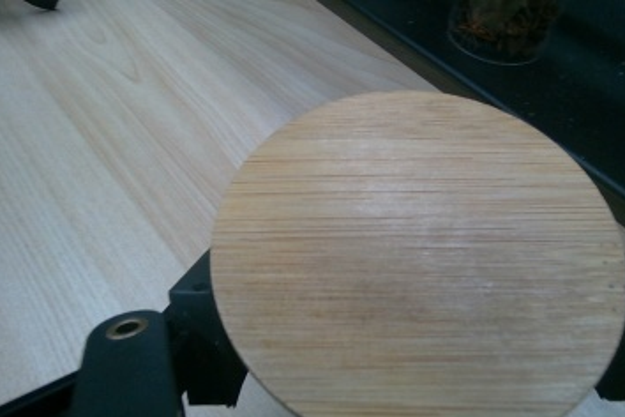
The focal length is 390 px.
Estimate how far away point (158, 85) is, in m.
0.227
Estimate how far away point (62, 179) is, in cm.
18.7
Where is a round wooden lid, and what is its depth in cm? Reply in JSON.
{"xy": [421, 269], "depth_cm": 5.5}
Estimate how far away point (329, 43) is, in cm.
25.8
